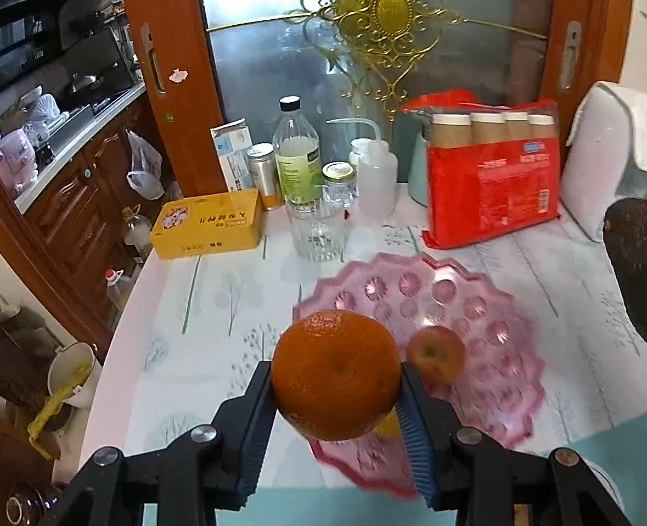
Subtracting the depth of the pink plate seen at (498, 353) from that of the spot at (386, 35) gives 12.5 cm.
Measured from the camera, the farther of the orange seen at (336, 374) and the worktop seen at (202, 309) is the worktop.
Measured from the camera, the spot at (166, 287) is 48.9 cm away.
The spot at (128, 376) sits 38.4 cm from the camera.
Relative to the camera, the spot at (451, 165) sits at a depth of 42.3 cm.
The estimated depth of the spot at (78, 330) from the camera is 105.7 cm.
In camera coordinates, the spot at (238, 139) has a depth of 56.0 cm.
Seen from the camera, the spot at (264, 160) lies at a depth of 53.1 cm.
